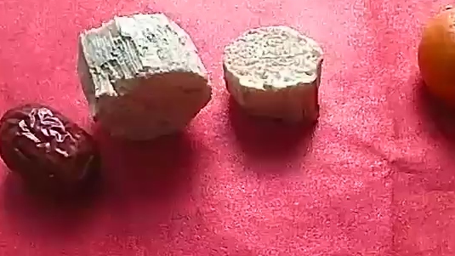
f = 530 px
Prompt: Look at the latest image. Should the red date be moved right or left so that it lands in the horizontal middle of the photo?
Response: right

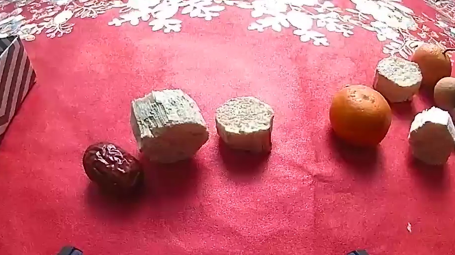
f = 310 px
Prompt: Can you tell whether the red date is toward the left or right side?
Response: left

